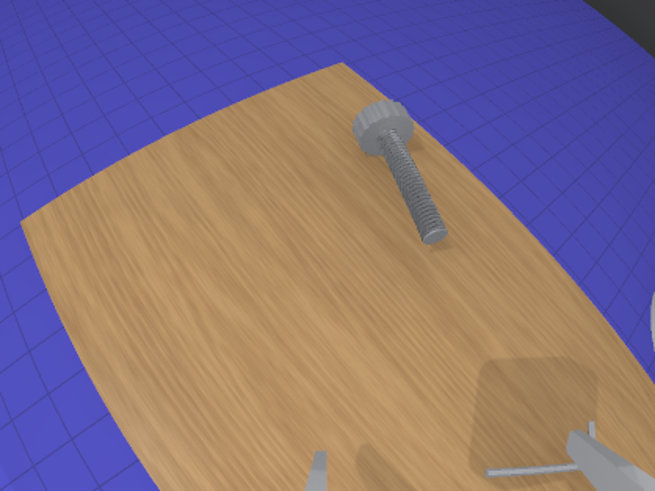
- left or right of the jaws: the bolt located at (386, 135)
- left
- 4.3 centimetres forward along the gripper axis — would that still leave it short of the bolt located at (386, 135)? Write 1 for yes and 0 for no.
- 1
- Quick check: the hex key located at (539, 468) or the spot at (497, 223), which is closer to the claw?
- the hex key located at (539, 468)
- If I wanted my jaws lined up with the spot at (242, 421), how far would I slide sideways? Round it. Say it as you would aloud.
- seven centimetres left
